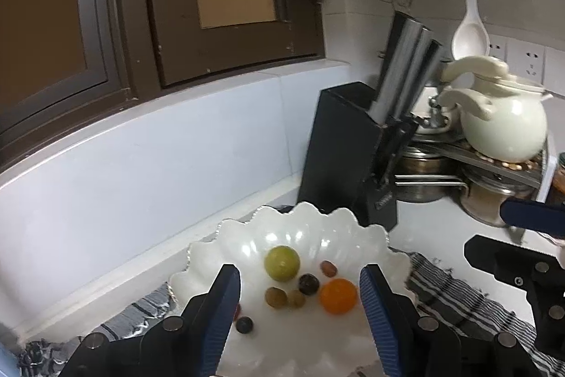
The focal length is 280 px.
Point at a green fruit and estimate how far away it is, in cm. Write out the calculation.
Location: (281, 260)
Edge pixels: (272, 279), (291, 248)
Size in pixels = sqrt((291 - 272)**2 + (279 - 248)**2) = 36 px
Real size ~ 4.8 cm
Distance from the camera = focal length * real size / size in pixels = 280 * 4.8 / 36 = 37.3 cm
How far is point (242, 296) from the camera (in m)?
0.35
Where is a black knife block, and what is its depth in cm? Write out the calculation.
Location: (344, 169)
Edge pixels: (347, 207), (372, 89)
Size in pixels = sqrt((372 - 347)**2 + (207 - 89)**2) = 121 px
Real size ~ 17.5 cm
Distance from the camera = focal length * real size / size in pixels = 280 * 17.5 / 121 = 40.5 cm
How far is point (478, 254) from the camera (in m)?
0.12
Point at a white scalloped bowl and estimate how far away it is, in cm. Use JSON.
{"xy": [304, 351], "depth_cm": 28.4}
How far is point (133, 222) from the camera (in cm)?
34.3
